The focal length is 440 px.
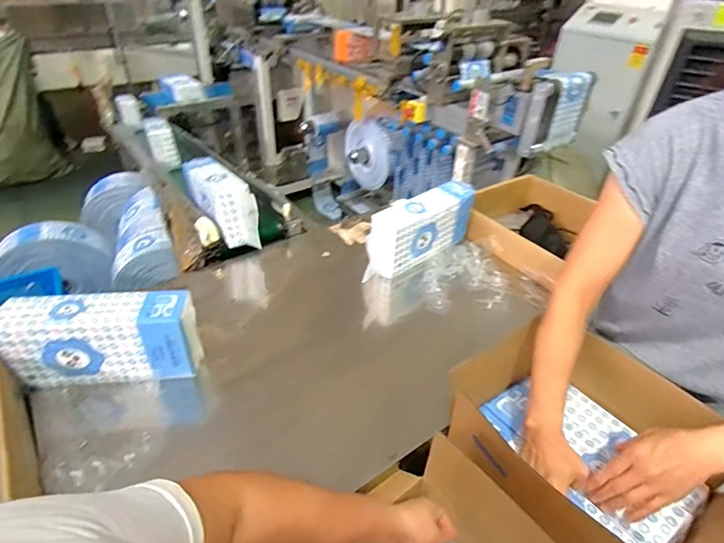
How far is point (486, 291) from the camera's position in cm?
111.9

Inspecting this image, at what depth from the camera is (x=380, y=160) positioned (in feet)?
7.464

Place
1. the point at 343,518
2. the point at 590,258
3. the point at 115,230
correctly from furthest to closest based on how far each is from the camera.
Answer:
the point at 115,230 > the point at 590,258 > the point at 343,518

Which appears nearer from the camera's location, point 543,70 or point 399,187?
point 543,70

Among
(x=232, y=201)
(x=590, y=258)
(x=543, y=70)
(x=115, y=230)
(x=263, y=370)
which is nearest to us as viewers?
(x=590, y=258)

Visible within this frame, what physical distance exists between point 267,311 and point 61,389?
42.6cm

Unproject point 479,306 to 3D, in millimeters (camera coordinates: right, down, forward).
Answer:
(290, 85, 1077)

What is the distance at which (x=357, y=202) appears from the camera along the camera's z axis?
8.840 ft

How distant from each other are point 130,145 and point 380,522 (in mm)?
2352

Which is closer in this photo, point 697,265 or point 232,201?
point 697,265

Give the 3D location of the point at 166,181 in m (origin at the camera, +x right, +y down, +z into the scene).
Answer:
(-0.718, -0.330, 1.601)

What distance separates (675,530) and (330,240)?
104.2cm

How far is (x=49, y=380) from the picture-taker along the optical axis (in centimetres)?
81.3

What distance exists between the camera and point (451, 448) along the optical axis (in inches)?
27.95

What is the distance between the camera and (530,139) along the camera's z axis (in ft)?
4.819

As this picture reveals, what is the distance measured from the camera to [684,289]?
2.089 feet

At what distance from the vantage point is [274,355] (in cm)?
102.4

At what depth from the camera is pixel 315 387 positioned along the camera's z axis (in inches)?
41.21

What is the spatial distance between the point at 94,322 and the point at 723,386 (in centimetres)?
104.2

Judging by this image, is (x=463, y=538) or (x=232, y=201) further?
(x=232, y=201)

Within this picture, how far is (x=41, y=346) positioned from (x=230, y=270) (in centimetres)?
53.2

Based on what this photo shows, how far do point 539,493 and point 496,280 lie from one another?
0.593 metres

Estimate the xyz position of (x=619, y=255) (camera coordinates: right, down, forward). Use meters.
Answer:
(0.392, -0.025, 0.663)
